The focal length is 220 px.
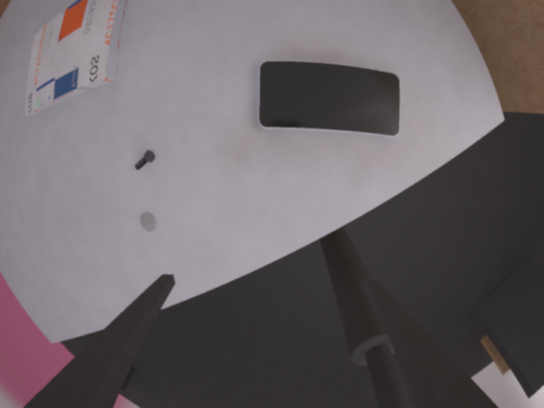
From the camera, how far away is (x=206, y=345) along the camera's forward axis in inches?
53.91

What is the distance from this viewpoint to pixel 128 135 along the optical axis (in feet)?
0.697

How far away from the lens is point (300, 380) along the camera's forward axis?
1475mm

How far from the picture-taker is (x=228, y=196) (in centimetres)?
22.8

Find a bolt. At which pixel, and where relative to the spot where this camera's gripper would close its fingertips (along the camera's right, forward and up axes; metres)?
[146,158], offset (-0.132, 0.096, 0.092)

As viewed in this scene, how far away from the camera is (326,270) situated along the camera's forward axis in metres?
1.091

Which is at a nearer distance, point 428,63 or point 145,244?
point 428,63

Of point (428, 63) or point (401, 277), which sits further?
point (401, 277)

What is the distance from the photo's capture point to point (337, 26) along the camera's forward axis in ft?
0.545

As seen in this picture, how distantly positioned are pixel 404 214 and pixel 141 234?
1.101 m

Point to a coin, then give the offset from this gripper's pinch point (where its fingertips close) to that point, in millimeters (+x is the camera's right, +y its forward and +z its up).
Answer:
[148,221], offset (-150, 131, 21)

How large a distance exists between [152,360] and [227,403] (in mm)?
1013

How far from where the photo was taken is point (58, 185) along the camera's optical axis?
0.240m

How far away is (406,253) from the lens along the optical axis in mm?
1039

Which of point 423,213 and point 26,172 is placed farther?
point 423,213

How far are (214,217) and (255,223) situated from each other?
0.149 ft

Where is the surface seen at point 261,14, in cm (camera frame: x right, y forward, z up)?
(-1.1, 16.7, 19.1)

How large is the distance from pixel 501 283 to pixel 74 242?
2.575 meters

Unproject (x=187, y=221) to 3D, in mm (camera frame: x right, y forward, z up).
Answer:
(-96, 241, -20)
